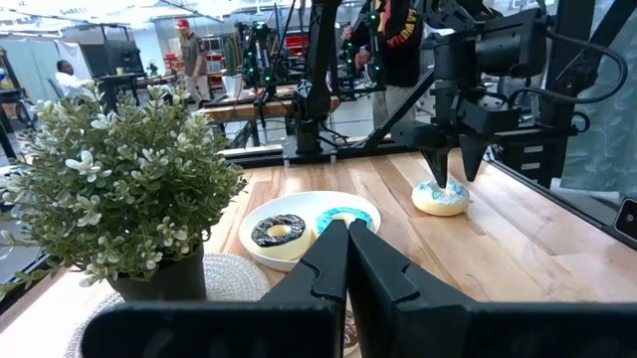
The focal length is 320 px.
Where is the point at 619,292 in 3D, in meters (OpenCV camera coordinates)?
(0.293, 0.109, 0.314)

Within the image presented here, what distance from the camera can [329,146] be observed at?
79.3 centimetres

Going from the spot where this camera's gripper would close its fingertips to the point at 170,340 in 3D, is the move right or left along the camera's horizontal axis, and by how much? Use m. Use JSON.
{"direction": "left", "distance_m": 0.027}

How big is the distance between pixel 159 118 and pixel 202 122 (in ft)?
0.117

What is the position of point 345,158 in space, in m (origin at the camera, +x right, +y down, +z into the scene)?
(0.059, -0.056, 0.772)

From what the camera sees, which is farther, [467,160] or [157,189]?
[467,160]

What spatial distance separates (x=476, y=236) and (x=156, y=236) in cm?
37.5

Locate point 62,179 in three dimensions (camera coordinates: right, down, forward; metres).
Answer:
(-0.171, -0.002, 0.211)

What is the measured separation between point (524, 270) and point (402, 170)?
1.112 ft

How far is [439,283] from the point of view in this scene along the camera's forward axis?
0.213ft

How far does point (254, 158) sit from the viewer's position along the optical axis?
79.0 cm

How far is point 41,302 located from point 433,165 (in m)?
0.532

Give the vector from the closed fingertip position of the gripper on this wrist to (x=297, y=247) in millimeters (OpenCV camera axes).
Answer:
(-39, 59, 276)

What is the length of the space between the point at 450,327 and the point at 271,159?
746 mm

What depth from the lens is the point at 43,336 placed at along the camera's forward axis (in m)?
0.323

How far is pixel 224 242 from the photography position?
461 millimetres

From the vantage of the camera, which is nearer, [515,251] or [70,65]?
[515,251]

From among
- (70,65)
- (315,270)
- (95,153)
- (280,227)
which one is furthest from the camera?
(70,65)

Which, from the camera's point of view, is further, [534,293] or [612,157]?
[612,157]

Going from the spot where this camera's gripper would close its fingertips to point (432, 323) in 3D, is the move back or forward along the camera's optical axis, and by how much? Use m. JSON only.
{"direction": "back", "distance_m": 0.064}

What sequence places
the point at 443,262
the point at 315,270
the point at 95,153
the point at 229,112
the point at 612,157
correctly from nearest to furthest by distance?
1. the point at 315,270
2. the point at 95,153
3. the point at 443,262
4. the point at 229,112
5. the point at 612,157

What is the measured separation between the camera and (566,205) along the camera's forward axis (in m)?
0.473

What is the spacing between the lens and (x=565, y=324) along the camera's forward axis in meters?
0.036

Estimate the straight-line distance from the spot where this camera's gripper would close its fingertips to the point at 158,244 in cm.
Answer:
16.9

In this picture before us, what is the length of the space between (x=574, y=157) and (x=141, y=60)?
427.7 cm

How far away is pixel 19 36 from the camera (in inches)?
131.83

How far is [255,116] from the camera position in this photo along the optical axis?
177.1cm
